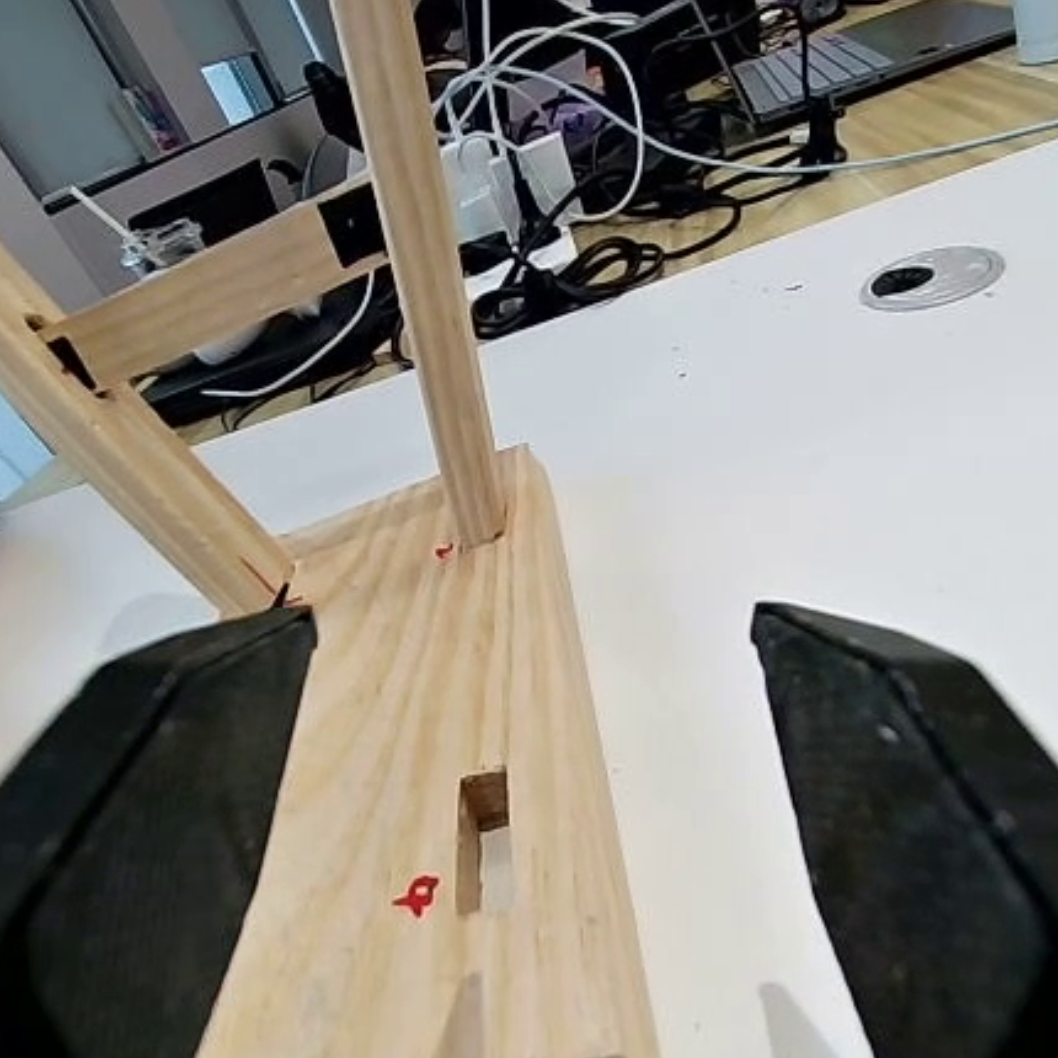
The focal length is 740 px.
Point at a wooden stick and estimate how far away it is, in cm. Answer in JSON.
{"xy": [377, 79], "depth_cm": 19.8}
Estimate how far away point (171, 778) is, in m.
0.066
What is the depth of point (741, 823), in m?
0.176
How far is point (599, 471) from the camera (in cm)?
32.2
